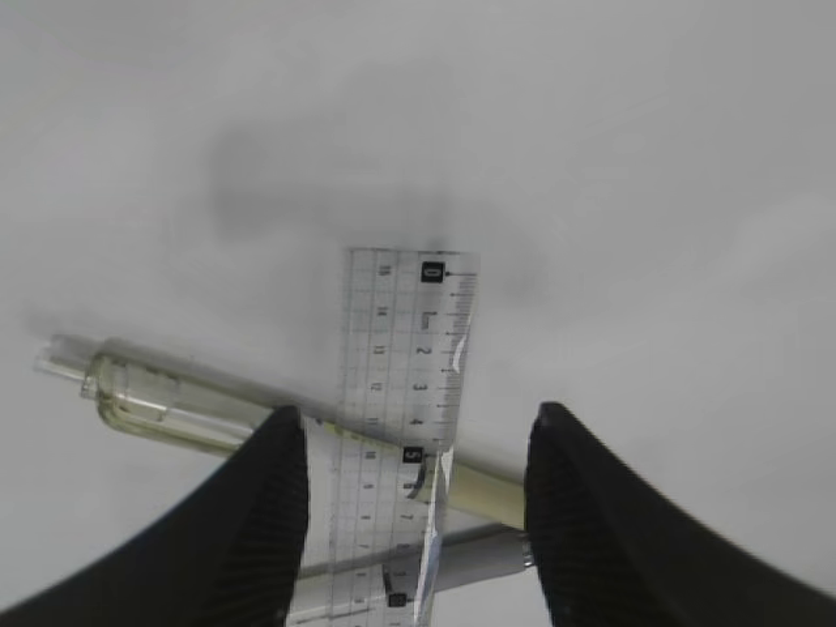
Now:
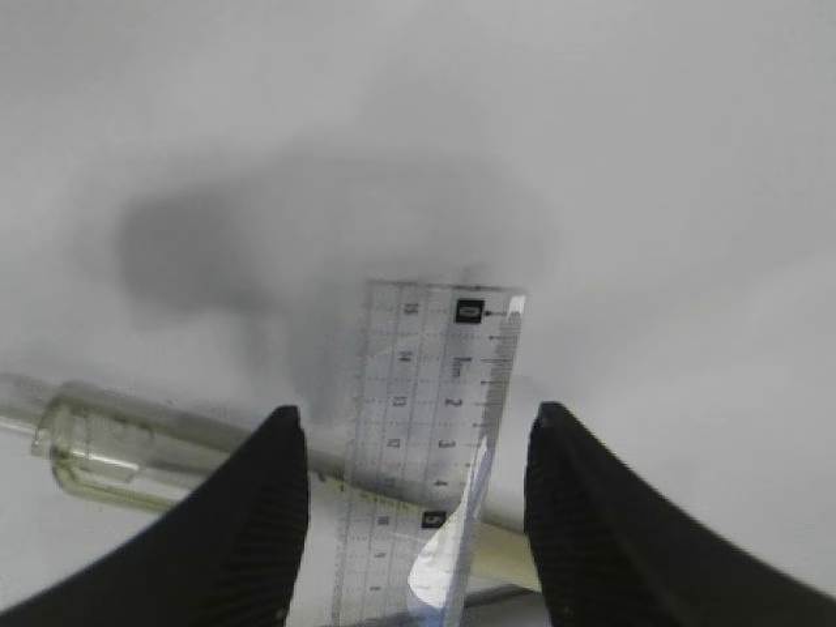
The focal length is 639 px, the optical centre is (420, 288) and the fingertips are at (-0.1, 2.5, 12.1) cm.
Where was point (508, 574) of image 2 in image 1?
[480, 506]
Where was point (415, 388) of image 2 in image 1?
[392, 338]
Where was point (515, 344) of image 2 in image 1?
[472, 300]
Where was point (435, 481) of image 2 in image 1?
[412, 420]
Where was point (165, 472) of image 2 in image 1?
[189, 413]
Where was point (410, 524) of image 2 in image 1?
[393, 459]
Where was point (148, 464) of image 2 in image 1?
[175, 406]
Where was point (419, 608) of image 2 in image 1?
[404, 535]
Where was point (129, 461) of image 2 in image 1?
[160, 404]
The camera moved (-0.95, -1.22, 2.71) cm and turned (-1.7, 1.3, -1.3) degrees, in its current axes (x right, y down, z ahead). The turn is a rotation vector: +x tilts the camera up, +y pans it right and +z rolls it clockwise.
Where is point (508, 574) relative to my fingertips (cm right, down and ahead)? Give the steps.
Same point in image 1: (480, 506)
Lens distortion: small
Corrected for the turn = (480, 506) rotated by (1.7, -1.3, 1.3) degrees = (460, 486)
Disparity in y = 486 − 574 = -88 px
Pixels from centre = 486 − 288 = 198 px
Depth = (focal length × move down − pixels from centre × move ahead) / disparity = (639 × (-1.22) − 198 × 2.71) / (-88) = (-779.58 − 536.58) / (-88) = -1316.16 / (-88) = 15.0 cm
Right of the camera = (x − centre x) × depth / focal length = (508 − 420) × 15.0 / 639 = 2.1 cm
Down from the camera = (y − centre y) × depth / focal length = (574 − 288) × 15.0 / 639 = 6.7 cm
From the fingertips = (right, down, depth) − fingertips = (2.1, 6.7, 15.0) − (-0.1, 2.5, 12.1) = (2.2, 4.2, 2.9) cm
Would closing now pinch that exact spot? no
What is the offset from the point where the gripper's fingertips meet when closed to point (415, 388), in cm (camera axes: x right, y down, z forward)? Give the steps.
Same point in image 1: (392, 338)
Lens distortion: small
Corrected for the turn = (392, 338) rotated by (1.7, -1.3, 1.3) degrees = (377, 318)
Disparity in y = 318 − 388 = -70 px
Pixels from centre = 318 − 288 = 30 px
Depth = (focal length × move down − pixels from centre × move ahead) / disparity = (639 × (-1.22) − 30 × 2.71) / (-70) = (-779.58 − 81.3) / (-70) = -860.88 / (-70) = 12.3 cm
Right of the camera = (x − centre x) × depth / focal length = (415 − 420) × 12.3 / 639 = -0.1 cm
Down from the camera = (y − centre y) × depth / focal length = (388 − 288) × 12.3 / 639 = 1.9 cm
From the fingertips = (right, down, depth) − fingertips = (-0.1, 1.9, 12.3) − (-0.1, 2.5, 12.1) = (0.0, -0.6, 0.2) cm
Would closing now pinch that exact spot? yes
